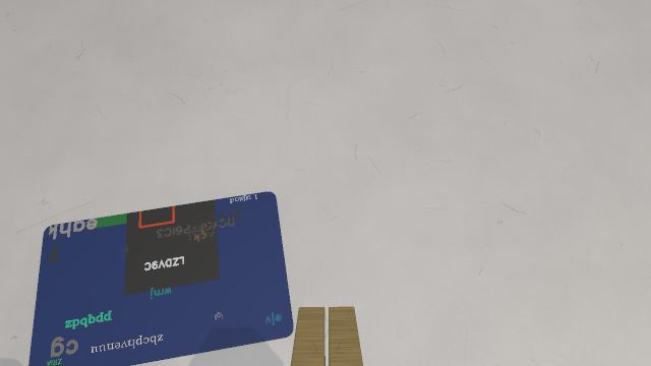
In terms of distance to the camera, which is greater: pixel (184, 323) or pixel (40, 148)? Pixel (40, 148) is further away.
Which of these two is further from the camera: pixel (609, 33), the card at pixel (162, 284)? Pixel (609, 33).
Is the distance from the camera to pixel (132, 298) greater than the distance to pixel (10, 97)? no
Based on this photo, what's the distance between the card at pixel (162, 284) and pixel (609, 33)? Best guess: 22.3 cm.
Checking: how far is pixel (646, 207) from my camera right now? Looks like 16.6 cm.
